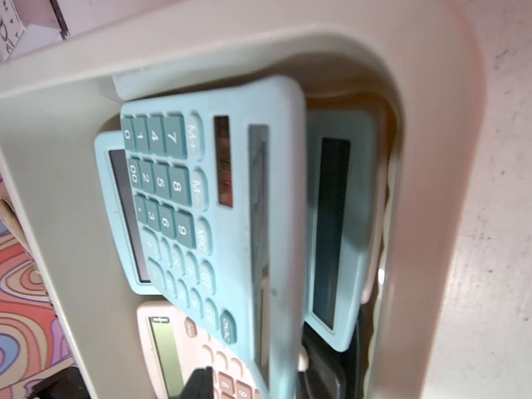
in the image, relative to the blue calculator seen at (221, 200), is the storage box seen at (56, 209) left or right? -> left
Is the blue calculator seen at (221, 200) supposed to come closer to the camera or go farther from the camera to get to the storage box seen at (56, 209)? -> farther
